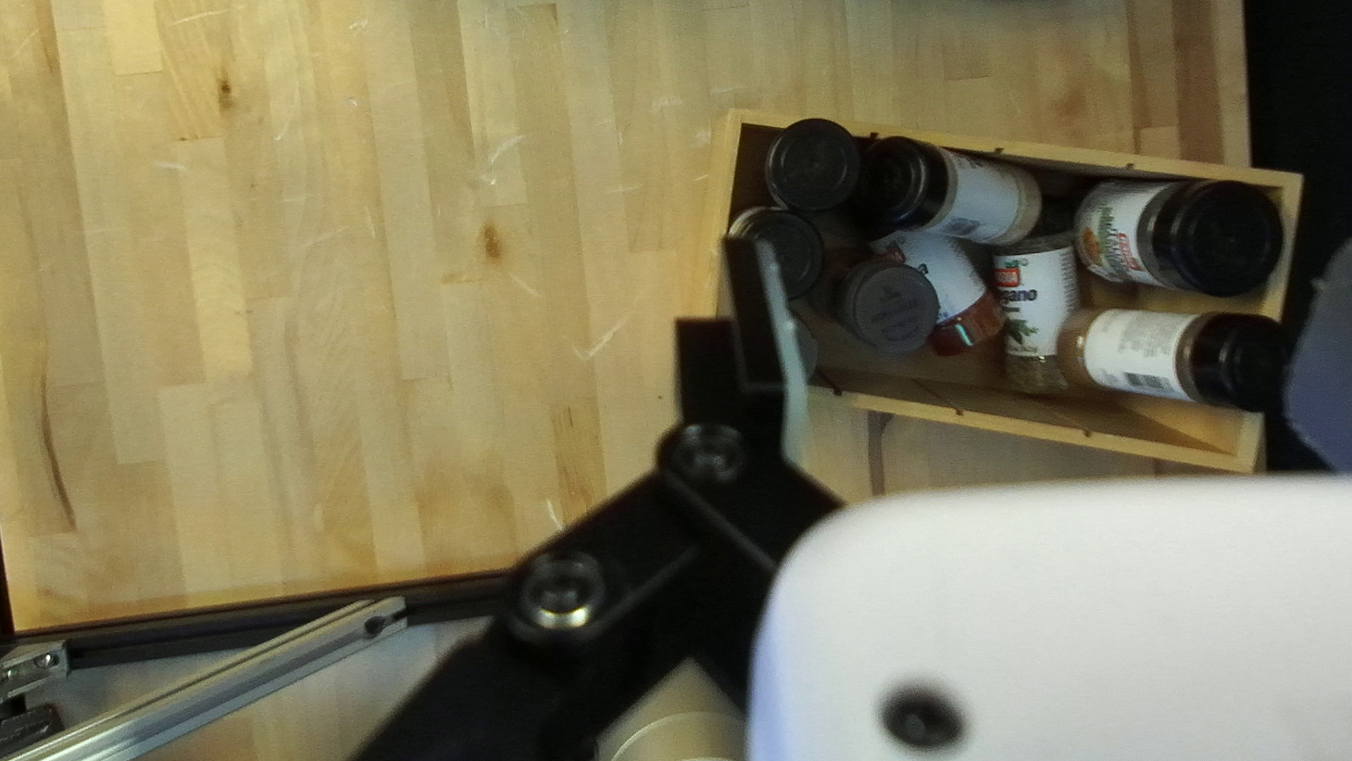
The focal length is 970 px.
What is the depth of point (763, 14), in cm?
57.1
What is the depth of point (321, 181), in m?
0.566
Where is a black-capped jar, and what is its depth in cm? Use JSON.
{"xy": [1171, 234], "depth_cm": 45.6}
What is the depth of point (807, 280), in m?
0.464
